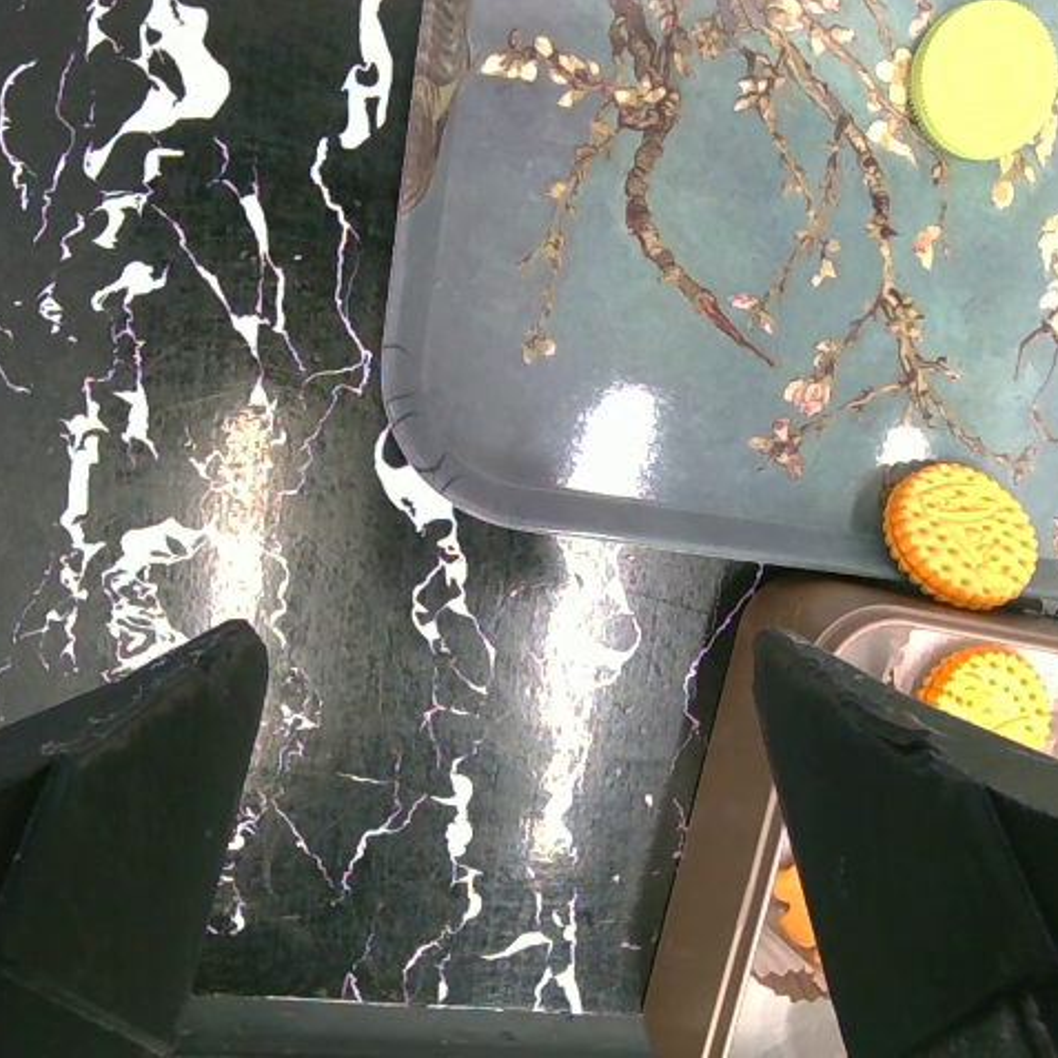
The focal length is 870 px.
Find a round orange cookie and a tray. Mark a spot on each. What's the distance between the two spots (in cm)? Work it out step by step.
Round orange cookie: pixel (961, 537), depth ≈ 25.8 cm
Tray: pixel (730, 216), depth ≈ 26.0 cm
Difference in the image plane ≈ 11.9 cm
Depth difference = 26.0 − 25.8 = 0.2 cm
Distance = √(difference in the image plane² + depth difference²) = √(11.9² + 0.2²) = 11.9 cm
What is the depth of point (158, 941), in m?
0.104
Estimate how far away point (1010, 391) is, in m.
0.278
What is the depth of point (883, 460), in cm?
27.7
